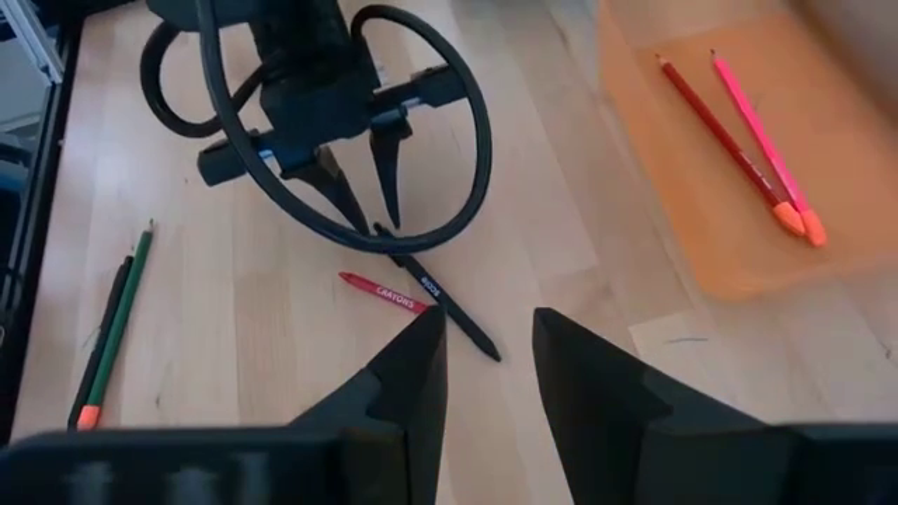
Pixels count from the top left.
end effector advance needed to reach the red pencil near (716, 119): 282 mm
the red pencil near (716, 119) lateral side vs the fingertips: right
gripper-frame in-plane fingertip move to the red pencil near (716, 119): right 204 mm; up 25 mm
